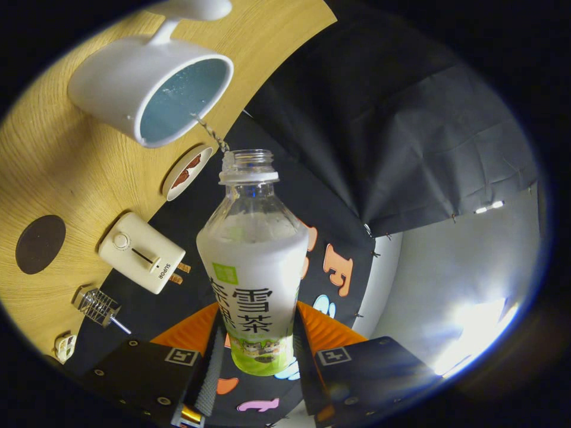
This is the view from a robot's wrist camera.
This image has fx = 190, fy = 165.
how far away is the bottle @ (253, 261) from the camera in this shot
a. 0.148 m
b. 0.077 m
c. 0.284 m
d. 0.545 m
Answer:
b.
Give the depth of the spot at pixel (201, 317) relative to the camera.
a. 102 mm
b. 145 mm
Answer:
a.
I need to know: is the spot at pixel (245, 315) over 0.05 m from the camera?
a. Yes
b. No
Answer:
a.
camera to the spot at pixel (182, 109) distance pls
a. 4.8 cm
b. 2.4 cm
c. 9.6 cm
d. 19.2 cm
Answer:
c.
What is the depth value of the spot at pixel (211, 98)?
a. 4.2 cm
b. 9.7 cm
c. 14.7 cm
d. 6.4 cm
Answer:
b.
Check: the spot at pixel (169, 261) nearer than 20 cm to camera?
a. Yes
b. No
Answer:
b.
